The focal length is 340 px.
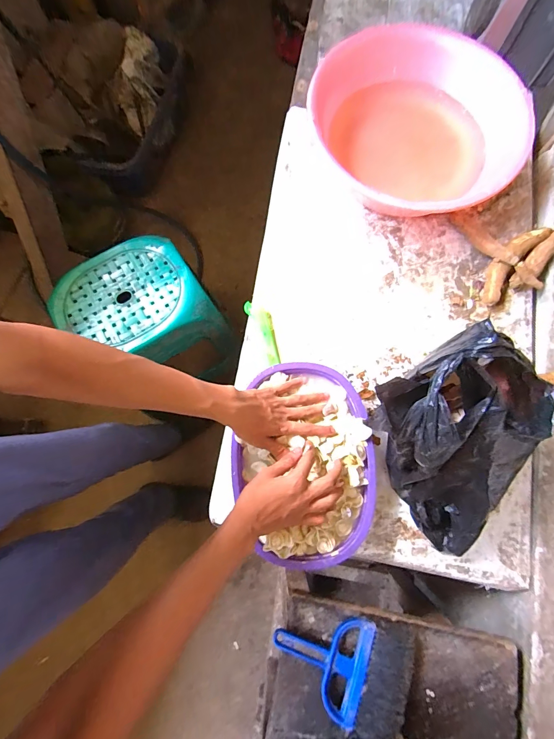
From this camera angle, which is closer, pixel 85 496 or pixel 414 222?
pixel 414 222

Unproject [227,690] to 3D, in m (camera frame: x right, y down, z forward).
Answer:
(-0.150, 0.982, 1.034)

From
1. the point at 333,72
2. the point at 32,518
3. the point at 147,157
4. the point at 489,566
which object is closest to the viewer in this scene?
the point at 489,566

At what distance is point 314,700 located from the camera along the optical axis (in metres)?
0.505

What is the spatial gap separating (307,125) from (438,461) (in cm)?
75.8

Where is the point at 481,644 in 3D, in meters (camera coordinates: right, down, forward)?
(0.318, 0.426, 0.523)

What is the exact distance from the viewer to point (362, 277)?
681 millimetres

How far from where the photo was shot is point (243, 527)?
1.383 ft

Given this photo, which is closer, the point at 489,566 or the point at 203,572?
the point at 203,572

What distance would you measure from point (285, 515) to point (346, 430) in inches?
6.65

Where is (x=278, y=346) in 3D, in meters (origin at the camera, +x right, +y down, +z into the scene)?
(0.003, -0.045, 0.641)

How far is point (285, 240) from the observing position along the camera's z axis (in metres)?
0.725

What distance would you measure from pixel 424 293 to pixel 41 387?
25.63 inches

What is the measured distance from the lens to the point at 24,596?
496mm

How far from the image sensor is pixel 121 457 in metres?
0.773

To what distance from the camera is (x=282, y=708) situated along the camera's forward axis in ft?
1.670

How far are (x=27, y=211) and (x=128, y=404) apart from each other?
897 millimetres

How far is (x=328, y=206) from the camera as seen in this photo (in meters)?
0.729

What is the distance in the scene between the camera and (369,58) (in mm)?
710

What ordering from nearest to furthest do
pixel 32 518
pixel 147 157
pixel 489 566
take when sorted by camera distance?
1. pixel 489 566
2. pixel 32 518
3. pixel 147 157

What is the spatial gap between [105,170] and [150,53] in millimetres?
420

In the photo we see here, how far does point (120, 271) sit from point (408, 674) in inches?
35.27
